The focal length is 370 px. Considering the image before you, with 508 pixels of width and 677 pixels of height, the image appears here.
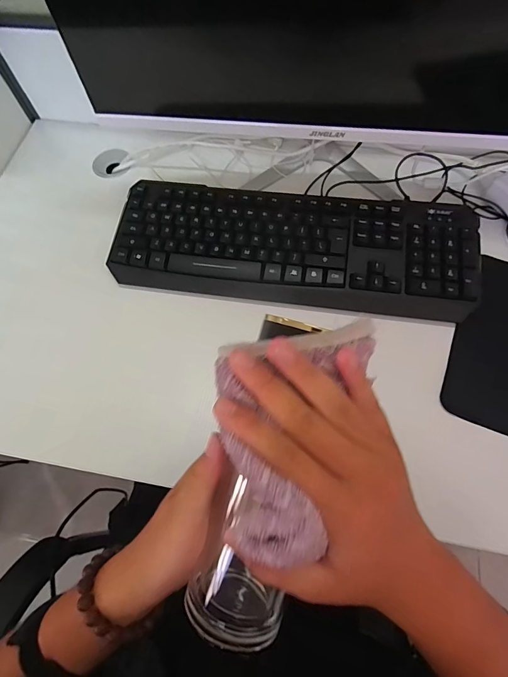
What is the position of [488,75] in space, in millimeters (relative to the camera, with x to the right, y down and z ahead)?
(374, -421, 583)

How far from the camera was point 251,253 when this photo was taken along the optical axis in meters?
0.43

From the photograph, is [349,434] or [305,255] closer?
[349,434]

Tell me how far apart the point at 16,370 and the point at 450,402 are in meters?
0.63

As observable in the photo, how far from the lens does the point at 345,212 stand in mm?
446

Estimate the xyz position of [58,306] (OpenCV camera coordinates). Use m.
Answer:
(-0.332, -0.054, 0.622)

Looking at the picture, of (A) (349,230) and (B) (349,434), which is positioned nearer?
(B) (349,434)

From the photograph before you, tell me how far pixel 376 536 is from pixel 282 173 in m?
0.47

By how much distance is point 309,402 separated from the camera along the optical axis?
0.19 metres

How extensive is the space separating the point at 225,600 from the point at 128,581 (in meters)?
0.07

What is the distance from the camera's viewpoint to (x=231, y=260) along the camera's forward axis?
1.426 ft

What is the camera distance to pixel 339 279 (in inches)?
16.48

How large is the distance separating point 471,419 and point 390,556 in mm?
224

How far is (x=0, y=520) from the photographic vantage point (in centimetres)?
106.1

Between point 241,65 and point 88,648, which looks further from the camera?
point 241,65

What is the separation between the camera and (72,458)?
68.3 cm

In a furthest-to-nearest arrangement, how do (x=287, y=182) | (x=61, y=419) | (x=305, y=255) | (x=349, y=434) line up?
(x=61, y=419) > (x=287, y=182) > (x=305, y=255) > (x=349, y=434)

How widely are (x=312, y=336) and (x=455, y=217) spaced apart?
348 millimetres

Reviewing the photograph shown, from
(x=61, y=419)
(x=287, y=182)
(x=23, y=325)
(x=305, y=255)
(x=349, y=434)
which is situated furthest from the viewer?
(x=61, y=419)

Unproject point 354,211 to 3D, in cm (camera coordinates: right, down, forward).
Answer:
(12.3, -15.5, 44.6)

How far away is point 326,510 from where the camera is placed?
16.9 cm

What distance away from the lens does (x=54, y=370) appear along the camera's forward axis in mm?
648

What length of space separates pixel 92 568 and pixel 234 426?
0.555ft
